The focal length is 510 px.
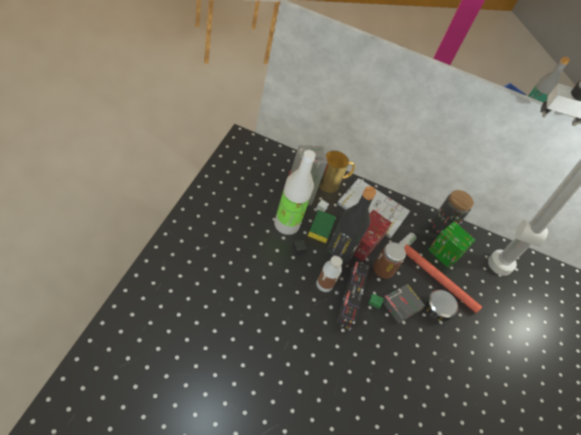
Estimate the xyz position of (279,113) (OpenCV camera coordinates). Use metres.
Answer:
(-0.046, -0.420, 2.040)

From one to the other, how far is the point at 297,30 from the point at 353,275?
892 mm

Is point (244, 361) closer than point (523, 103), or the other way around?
point (244, 361)

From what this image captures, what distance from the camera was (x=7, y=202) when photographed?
224.1cm

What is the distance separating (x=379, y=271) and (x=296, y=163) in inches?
15.48

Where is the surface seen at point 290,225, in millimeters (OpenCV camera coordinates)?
(-1, 22, 1454)

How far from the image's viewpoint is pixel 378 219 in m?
1.493

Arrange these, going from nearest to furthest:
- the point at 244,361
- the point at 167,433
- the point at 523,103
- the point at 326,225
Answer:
1. the point at 167,433
2. the point at 244,361
3. the point at 326,225
4. the point at 523,103

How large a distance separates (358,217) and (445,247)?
0.368 m

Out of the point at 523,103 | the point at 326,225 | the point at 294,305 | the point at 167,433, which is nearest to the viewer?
the point at 167,433

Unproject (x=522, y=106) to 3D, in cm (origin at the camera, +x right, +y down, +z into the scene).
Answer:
(75.9, -36.4, 165.2)

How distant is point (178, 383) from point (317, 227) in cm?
58.7

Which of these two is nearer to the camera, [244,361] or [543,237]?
[244,361]

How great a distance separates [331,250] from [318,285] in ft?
0.343

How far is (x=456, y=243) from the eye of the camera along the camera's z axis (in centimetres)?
147.2

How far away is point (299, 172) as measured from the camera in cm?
132.2

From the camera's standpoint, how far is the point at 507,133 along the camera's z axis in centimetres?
174.0

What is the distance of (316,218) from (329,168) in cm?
16.4

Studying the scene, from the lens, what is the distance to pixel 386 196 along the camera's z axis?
1650mm

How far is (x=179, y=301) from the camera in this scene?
1.293 metres

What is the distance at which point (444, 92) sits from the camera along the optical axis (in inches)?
67.58

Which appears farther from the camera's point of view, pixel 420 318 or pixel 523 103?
pixel 523 103

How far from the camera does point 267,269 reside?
1403 millimetres
